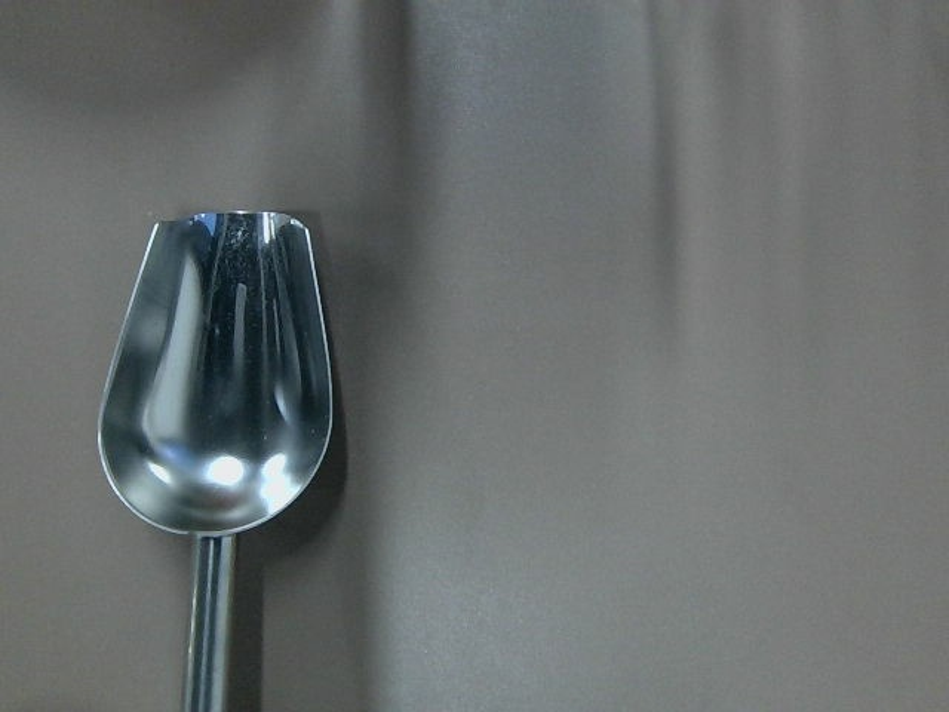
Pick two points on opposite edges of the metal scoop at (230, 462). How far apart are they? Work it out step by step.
Physical size ≈ 8.5 cm
Opposite edges: (103, 462), (319, 462)
Apparent size = 319 - 103 = 216 px
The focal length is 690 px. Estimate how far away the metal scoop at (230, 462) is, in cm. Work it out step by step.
Distance = focal length * physical size / apparent size = 690 * 8.5 / 216 = 27.2 cm
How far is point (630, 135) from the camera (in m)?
0.328
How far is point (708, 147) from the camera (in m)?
0.328
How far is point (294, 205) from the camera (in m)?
0.325
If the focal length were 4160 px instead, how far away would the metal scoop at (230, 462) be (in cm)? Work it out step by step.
Distance = focal length * physical size / apparent size = 4160 * 8.5 / 216 = 163.7 cm
